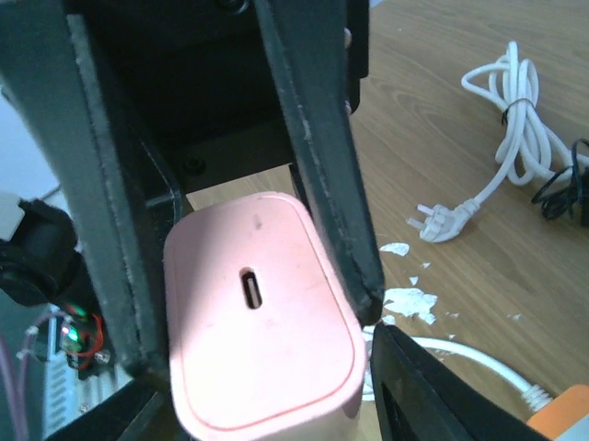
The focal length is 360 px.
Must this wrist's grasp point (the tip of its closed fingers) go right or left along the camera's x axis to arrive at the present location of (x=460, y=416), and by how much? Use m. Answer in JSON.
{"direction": "right", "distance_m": 0.024}

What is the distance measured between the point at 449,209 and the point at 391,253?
0.07 meters

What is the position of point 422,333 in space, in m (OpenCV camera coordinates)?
(0.103, 0.091, 0.292)

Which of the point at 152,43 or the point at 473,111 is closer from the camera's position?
the point at 152,43

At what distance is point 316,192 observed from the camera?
58mm

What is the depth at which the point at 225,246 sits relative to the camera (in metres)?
0.07

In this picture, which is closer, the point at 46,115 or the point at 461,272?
the point at 46,115

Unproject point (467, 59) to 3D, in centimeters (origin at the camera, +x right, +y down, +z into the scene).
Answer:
(22.2, -21.0, 46.0)

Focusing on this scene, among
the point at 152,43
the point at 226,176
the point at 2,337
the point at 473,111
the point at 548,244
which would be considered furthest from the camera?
the point at 2,337

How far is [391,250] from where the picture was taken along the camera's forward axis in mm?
345

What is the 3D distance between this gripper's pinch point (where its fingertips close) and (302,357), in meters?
0.05

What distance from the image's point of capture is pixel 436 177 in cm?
37.3

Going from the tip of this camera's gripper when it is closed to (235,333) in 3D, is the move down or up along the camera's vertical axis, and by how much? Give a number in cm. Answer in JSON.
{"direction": "up", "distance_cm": 1.7}

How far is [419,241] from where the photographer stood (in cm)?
33.9

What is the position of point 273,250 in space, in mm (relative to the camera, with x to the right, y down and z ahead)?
(-4, 5, 64)

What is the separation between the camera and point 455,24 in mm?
511

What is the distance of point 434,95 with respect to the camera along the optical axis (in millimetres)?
444

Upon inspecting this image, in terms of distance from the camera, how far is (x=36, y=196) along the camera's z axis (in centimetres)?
64.8

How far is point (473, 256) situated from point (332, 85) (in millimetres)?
294

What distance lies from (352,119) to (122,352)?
460mm

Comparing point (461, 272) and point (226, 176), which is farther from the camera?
point (461, 272)

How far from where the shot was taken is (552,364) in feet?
0.82

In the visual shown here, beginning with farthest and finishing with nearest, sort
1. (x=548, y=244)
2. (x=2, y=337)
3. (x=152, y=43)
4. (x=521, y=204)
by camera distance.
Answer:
(x=2, y=337)
(x=521, y=204)
(x=548, y=244)
(x=152, y=43)

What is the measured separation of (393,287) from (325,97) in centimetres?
28.4

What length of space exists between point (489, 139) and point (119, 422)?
41.5 cm

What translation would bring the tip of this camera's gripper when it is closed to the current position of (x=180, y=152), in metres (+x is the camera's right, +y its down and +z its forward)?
(-0.037, -0.055, 0.018)
